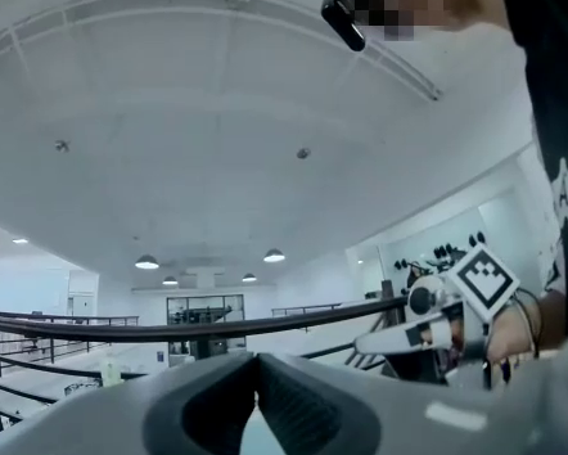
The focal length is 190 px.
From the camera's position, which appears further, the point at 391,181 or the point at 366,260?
the point at 366,260

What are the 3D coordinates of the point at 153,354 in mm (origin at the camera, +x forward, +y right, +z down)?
(5526, -5046, 4924)

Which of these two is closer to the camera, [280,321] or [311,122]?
[280,321]

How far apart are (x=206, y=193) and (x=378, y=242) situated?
448.4 centimetres

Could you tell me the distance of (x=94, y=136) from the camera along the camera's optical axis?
198.5 centimetres

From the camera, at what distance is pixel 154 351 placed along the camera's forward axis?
222.38 inches

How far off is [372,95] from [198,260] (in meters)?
6.793

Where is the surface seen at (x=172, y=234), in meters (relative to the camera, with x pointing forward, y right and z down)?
(5.073, -3.210, 0.135)

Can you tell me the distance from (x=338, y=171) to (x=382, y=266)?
2806 mm

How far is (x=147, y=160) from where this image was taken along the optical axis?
2740mm

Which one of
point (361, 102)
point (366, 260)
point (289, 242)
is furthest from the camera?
point (289, 242)

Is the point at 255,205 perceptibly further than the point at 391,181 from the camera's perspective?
Yes

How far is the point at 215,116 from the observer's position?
246.7 cm

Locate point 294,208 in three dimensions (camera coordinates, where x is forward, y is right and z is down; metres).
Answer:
(5.015, 0.282, -0.477)

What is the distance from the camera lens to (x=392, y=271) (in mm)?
4997

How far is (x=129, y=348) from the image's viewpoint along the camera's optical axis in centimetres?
419.1

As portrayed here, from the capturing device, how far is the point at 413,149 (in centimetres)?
291.7

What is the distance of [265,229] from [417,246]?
4.103 meters

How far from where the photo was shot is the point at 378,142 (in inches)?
133.12

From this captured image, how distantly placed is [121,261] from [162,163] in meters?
3.952

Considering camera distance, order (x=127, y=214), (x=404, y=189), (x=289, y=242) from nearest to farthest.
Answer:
1. (x=404, y=189)
2. (x=127, y=214)
3. (x=289, y=242)

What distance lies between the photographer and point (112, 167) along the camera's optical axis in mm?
2581

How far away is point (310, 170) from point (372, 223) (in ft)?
5.103
